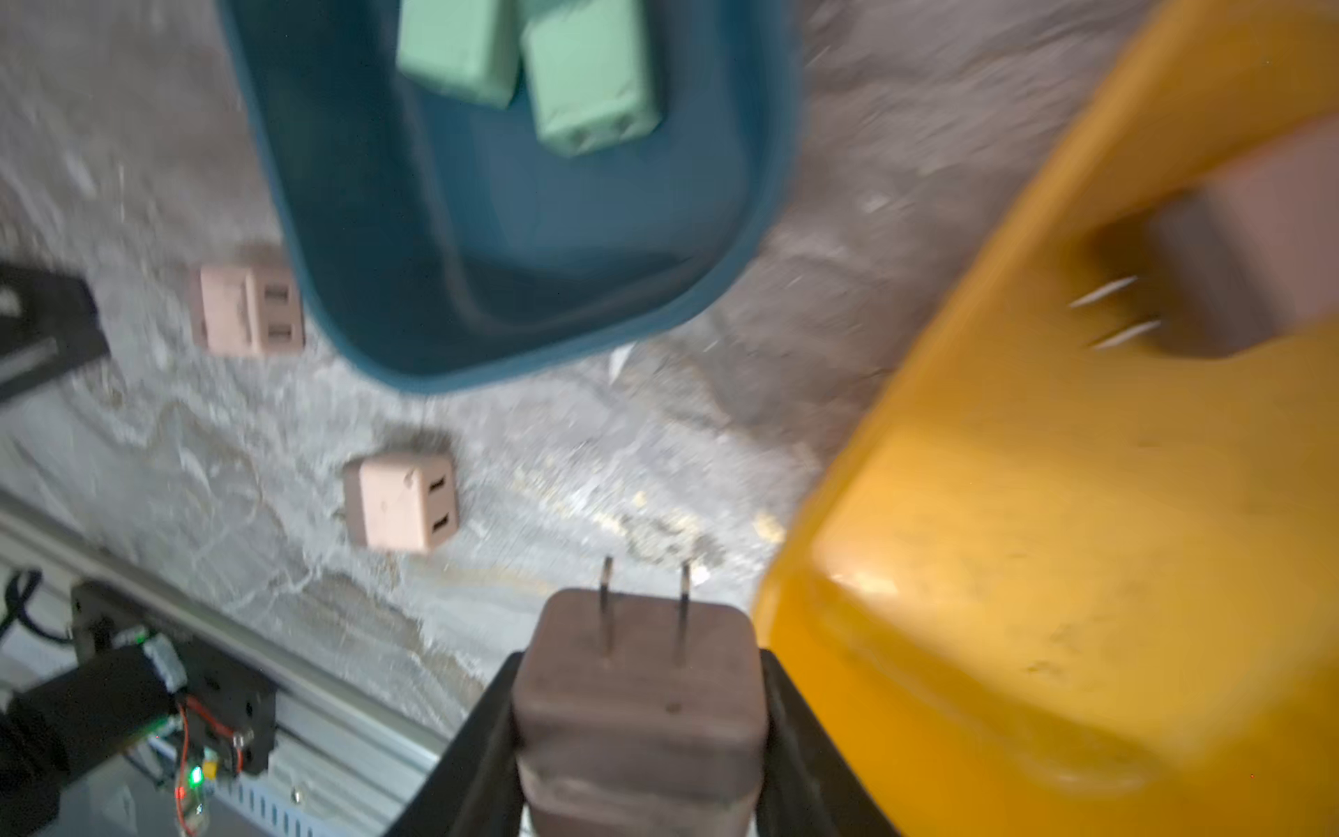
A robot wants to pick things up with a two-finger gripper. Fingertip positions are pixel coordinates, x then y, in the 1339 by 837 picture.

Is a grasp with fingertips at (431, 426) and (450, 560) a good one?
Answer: Yes

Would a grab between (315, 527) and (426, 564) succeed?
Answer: No

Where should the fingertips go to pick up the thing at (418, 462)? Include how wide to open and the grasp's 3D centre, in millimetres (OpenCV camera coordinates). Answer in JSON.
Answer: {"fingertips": [[376, 433], [421, 557]], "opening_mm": 63, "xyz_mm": [-127, 38, 238]}

